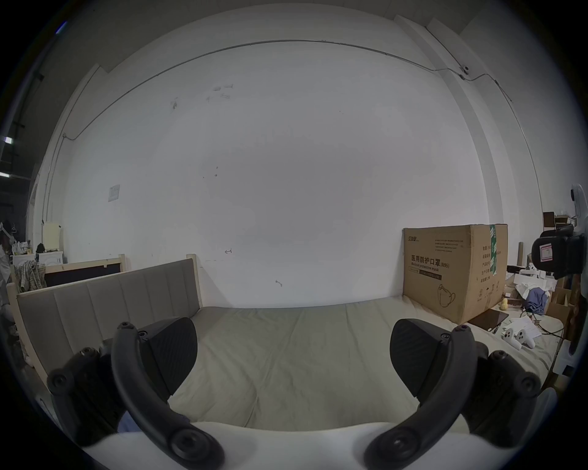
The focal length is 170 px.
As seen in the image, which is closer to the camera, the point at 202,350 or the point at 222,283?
the point at 202,350

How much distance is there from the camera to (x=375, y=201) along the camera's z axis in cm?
112.5

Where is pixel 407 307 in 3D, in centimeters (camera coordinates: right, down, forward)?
(69.3, 44.4, 86.6)

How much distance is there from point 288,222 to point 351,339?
77.5 centimetres

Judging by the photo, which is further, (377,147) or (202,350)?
(377,147)

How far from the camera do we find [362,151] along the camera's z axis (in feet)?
3.683

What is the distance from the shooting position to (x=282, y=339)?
2.307 ft

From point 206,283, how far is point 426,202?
1.787 m

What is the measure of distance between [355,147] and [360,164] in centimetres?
13.8

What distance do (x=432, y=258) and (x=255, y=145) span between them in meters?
1.380

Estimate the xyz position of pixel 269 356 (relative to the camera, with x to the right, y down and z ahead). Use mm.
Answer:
(-100, 476, 577)

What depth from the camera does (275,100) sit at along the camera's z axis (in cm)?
112.7

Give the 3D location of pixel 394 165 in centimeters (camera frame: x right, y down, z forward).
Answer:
(76.5, -54.1, 111.9)

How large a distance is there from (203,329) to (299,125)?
1465 mm

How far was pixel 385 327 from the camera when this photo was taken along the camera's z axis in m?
0.704

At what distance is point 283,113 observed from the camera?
112.6 cm

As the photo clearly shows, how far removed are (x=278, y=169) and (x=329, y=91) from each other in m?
0.873

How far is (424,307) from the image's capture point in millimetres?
819

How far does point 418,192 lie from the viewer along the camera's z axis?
111.7 centimetres

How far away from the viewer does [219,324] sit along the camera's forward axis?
83.8 centimetres

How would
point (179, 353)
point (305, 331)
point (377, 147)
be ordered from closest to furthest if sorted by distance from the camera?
1. point (179, 353)
2. point (305, 331)
3. point (377, 147)

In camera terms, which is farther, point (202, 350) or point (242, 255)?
point (242, 255)

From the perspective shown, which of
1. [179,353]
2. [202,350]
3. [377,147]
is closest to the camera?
[179,353]
